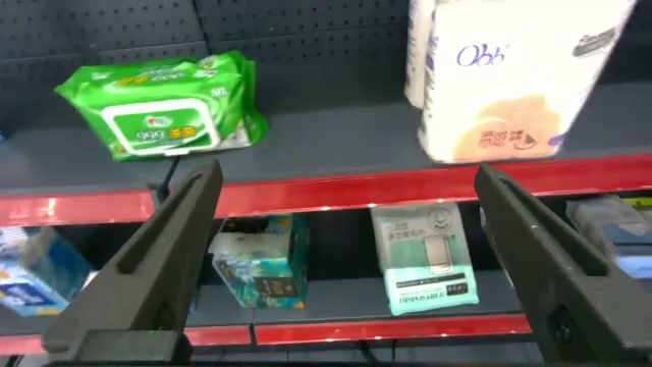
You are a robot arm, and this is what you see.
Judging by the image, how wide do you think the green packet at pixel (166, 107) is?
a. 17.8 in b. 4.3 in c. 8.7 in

b

